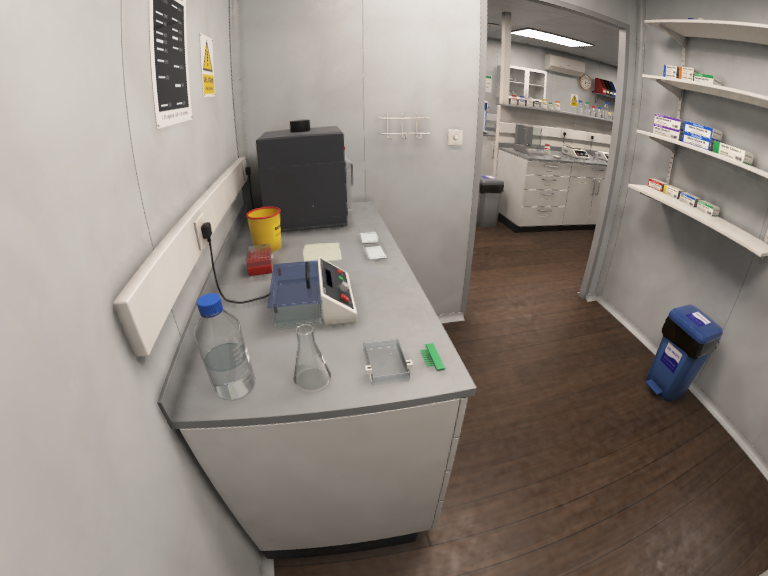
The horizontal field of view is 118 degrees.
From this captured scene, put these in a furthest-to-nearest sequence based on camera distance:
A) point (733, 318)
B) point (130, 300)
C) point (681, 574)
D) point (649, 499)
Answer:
point (733, 318), point (649, 499), point (681, 574), point (130, 300)

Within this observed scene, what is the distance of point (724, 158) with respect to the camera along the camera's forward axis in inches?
46.42

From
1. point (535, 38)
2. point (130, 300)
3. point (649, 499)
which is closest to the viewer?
point (130, 300)

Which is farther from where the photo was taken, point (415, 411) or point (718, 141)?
point (718, 141)

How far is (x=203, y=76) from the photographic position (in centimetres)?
104.7

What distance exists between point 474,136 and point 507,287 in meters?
1.366

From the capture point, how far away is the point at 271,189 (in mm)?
1464

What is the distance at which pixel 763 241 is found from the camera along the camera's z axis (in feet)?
3.954

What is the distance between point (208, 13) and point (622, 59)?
7.962 ft

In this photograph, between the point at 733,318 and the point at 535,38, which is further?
the point at 535,38

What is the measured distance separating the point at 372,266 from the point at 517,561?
1254 mm

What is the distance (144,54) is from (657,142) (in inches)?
96.56

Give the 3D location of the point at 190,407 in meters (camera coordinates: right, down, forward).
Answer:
(-0.423, 0.261, 0.709)

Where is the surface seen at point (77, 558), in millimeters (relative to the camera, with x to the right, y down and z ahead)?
(-391, 345, 267)

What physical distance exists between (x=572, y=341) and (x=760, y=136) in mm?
1763

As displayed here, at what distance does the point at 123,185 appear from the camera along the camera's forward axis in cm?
57.1

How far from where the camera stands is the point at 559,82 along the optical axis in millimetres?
5507

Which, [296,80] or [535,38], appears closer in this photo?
[296,80]

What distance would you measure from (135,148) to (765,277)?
8.505ft

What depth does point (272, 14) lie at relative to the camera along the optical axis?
4.607 ft

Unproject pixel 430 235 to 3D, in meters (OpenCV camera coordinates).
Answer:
(0.275, -0.310, 2.171)

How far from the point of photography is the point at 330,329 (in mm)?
970

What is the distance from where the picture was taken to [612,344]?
219.6 cm
